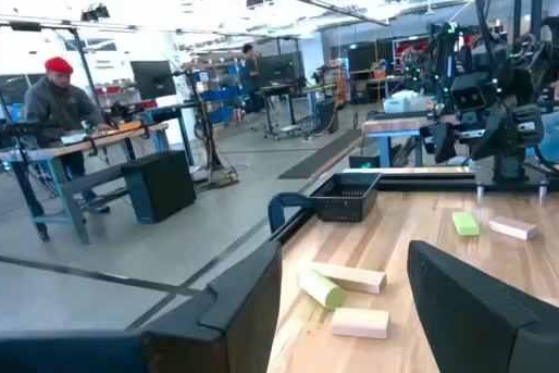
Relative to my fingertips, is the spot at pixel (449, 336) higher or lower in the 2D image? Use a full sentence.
In the 2D image, the spot at pixel (449, 336) appears lower than the fingertips.
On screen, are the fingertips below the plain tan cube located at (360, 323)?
No.
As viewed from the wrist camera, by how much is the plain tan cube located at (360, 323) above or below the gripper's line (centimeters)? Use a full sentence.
To bring the jaws onto the plain tan cube located at (360, 323) vertically in the wrist view, the gripper should travel 19.3 centimeters down.
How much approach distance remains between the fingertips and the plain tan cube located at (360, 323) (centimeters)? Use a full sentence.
The forward distance from the fingertips along the tool axis to the plain tan cube located at (360, 323) is 20.4 centimeters.
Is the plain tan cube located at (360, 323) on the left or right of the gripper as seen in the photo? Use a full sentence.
From the hand's current position, the plain tan cube located at (360, 323) is to the right.
